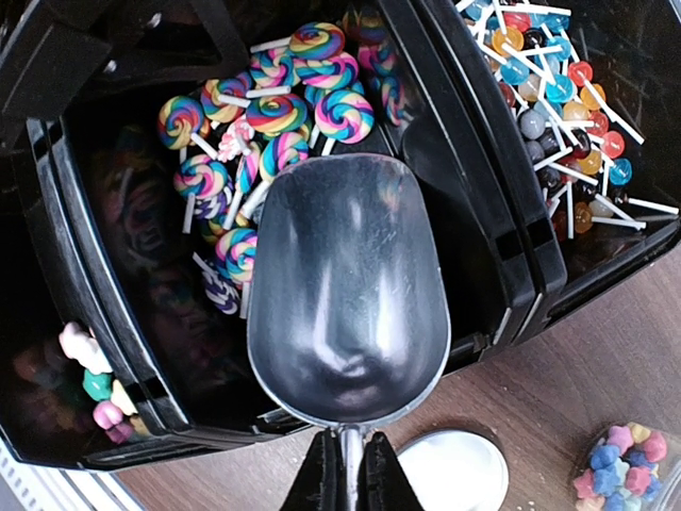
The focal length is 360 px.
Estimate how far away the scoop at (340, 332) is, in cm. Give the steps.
True size: about 5.7 cm
Edges: (248, 332), (449, 332)
Apparent size = 449 - 248 = 201 px
Depth = focal length * true size / apparent size = 360 * 5.7 / 201 = 10.2 cm
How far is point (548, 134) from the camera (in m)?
0.145
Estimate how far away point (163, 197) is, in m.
0.137
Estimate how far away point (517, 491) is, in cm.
19.9
